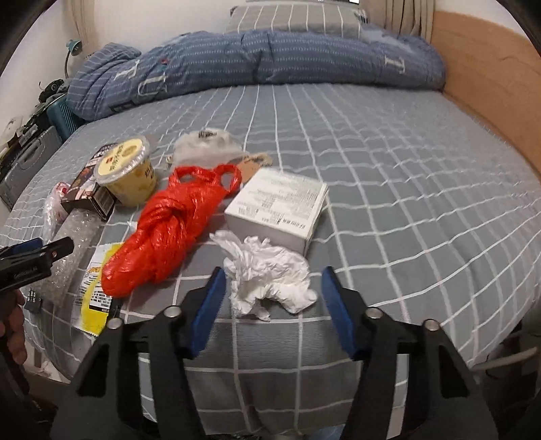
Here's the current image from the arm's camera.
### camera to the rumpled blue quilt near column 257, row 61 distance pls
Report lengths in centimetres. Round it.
56 centimetres

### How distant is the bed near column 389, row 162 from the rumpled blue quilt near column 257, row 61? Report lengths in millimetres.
588 millimetres

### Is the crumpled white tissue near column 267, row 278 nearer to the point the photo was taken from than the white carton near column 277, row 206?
Yes

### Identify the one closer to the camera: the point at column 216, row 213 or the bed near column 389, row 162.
The point at column 216, row 213

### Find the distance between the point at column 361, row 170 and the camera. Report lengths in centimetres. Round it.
26 centimetres

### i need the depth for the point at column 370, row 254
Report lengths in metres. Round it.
0.18 metres

